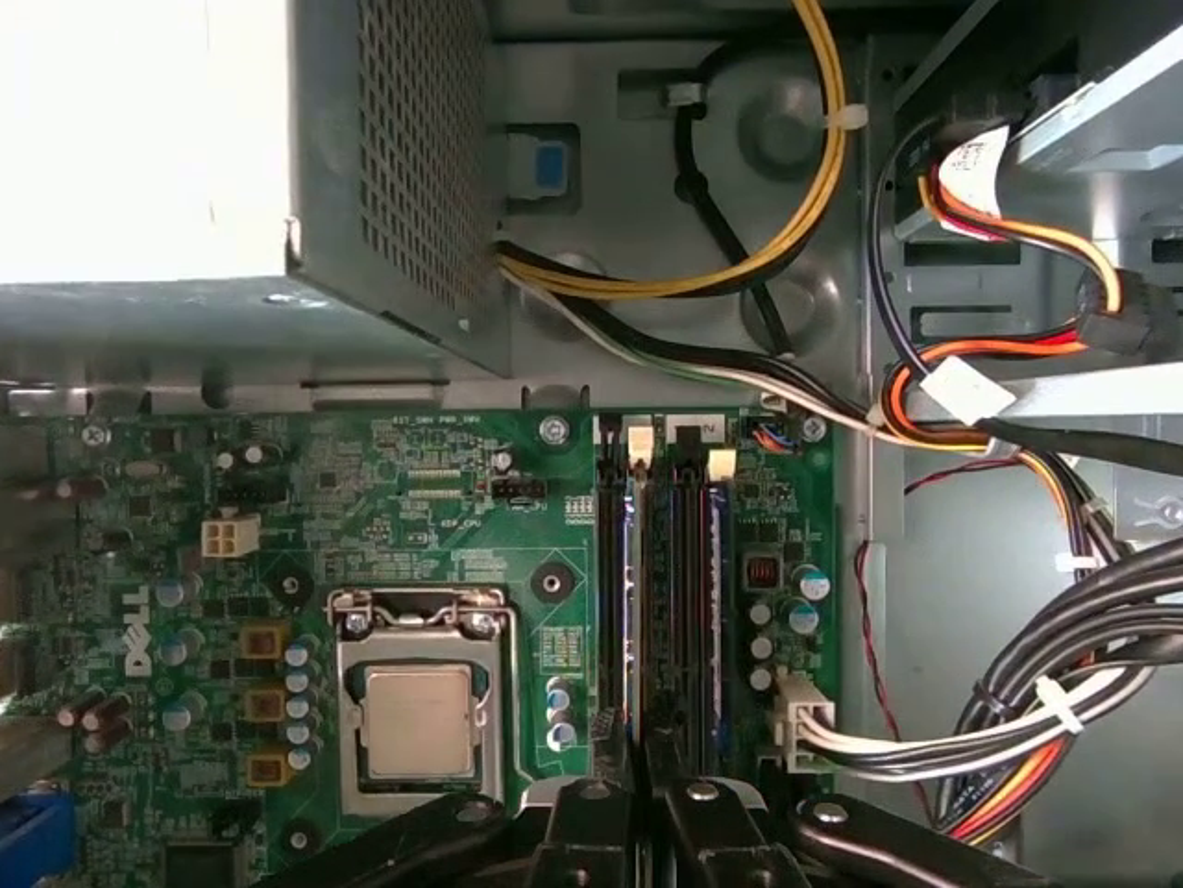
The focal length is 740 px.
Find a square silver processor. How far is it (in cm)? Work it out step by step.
Location: (416, 722)
Edge pixels: (418, 665), (418, 779)
Span in pixels = 779 - 665 = 114 px
True span ~ 3.3 cm
Distance = focal length * true span / span in pixels = 740 * 3.3 / 114 = 21.4 cm
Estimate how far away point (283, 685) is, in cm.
20.6
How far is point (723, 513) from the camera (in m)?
0.194
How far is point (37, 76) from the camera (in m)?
0.065
